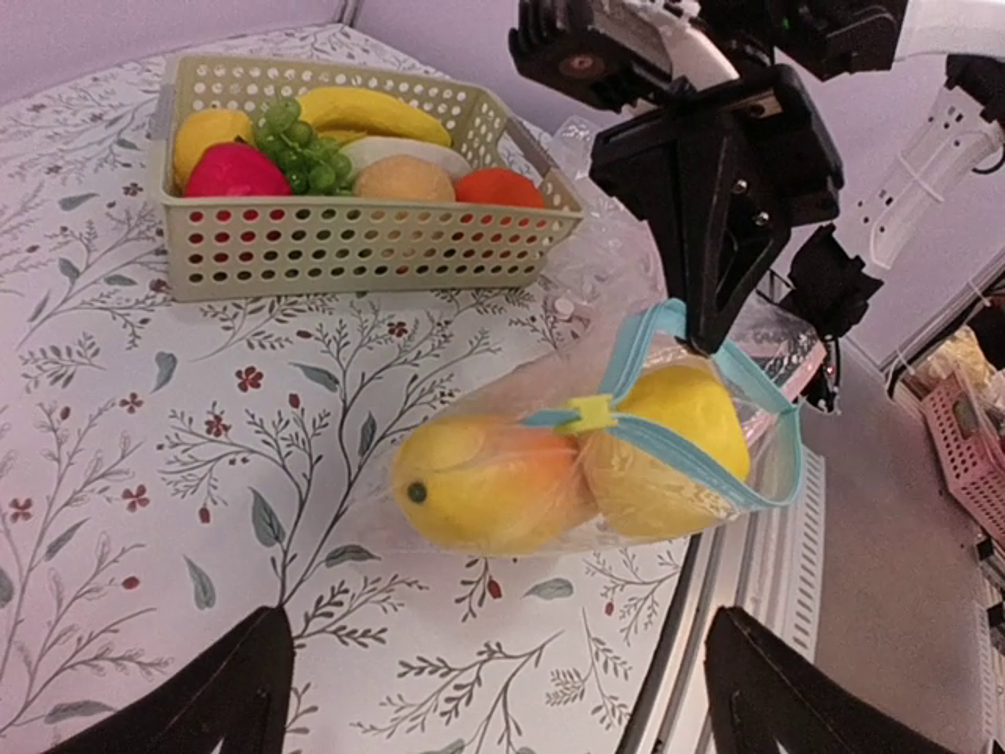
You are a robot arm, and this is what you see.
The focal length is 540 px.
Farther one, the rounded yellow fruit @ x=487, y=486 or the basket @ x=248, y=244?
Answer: the basket
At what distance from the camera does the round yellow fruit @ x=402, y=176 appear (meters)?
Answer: 0.327m
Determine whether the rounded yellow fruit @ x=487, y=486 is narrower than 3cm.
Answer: no
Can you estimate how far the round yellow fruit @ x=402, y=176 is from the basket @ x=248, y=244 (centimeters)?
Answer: 11.0cm
